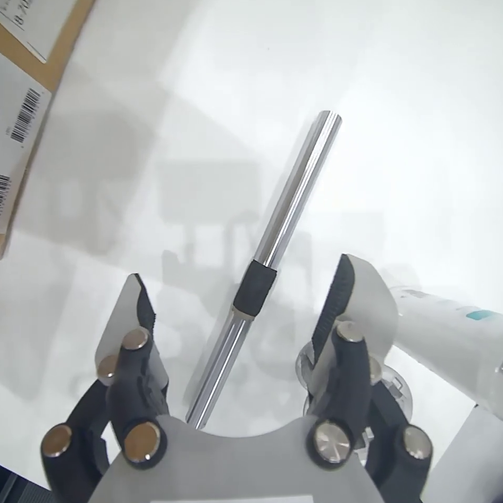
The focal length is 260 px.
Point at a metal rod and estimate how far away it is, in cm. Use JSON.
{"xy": [290, 188], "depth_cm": 16.5}
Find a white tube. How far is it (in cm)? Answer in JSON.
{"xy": [445, 322], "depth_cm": 11.9}
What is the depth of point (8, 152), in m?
0.15
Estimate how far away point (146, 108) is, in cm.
16.6
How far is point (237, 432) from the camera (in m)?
0.19
